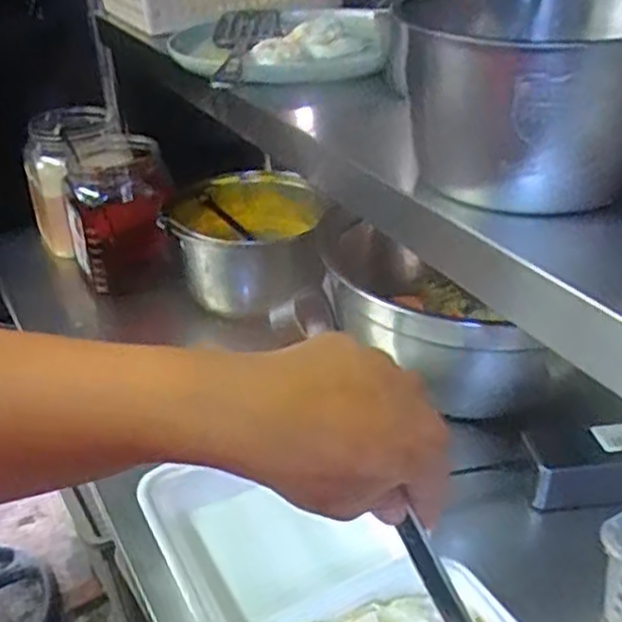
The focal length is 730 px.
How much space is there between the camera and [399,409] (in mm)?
302

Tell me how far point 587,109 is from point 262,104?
341 millimetres

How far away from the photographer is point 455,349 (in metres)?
0.647

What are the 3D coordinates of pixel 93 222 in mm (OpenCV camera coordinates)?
(-270, -110, 891)

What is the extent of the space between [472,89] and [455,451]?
0.396m

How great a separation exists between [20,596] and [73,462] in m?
1.334

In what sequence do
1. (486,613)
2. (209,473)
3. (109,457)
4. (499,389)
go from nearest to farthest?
(109,457) → (486,613) → (209,473) → (499,389)

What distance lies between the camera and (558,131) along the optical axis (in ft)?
1.293

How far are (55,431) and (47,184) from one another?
77.1 centimetres

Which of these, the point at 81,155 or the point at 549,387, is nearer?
the point at 549,387

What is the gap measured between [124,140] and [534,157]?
658 millimetres

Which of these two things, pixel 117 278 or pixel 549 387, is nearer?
pixel 549 387

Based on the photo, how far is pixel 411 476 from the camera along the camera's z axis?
0.992 ft

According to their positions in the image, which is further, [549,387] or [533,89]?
[549,387]

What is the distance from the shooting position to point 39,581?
1.438 m

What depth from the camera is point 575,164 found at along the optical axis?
407 millimetres

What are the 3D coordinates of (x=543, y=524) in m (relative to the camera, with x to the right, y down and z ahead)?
(0.198, 0.183, 0.629)

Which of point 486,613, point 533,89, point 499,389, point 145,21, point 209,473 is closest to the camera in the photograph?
point 533,89

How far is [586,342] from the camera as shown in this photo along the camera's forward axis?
374 millimetres

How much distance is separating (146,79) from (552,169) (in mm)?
655

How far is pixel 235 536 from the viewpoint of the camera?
603 mm

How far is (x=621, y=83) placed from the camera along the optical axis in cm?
37.7

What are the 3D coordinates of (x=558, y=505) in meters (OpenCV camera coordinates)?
(0.206, 0.163, 0.615)
